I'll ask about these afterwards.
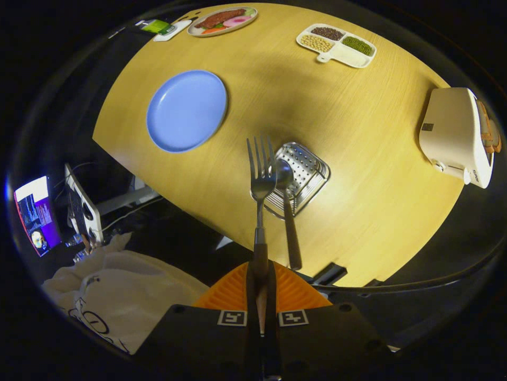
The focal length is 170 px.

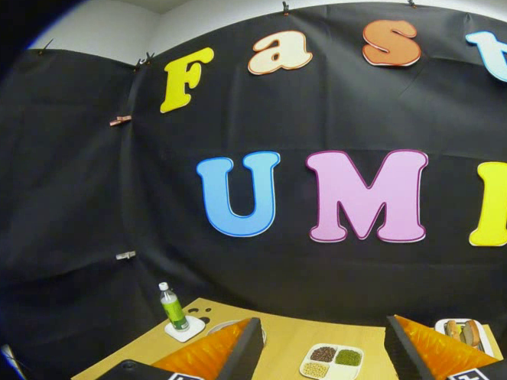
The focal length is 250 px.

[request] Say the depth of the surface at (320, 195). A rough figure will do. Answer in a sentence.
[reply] The camera is 74 cm from the surface at (320, 195).
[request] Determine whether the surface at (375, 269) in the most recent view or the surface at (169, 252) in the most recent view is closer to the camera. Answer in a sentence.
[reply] The surface at (375, 269) in the most recent view is nearer the lens.
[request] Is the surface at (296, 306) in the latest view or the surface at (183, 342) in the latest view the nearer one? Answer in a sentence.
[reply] The surface at (183, 342) in the latest view is in front.
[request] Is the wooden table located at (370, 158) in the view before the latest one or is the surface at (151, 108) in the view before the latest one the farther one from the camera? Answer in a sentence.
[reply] The surface at (151, 108) in the view before the latest one is deeper.
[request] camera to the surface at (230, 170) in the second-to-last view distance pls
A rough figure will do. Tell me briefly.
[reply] Looks like 33 cm.
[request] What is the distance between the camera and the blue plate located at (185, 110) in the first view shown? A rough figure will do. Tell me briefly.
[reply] 32 cm from the camera.
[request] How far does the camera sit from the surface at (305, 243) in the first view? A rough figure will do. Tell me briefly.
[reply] Maybe 33 cm.
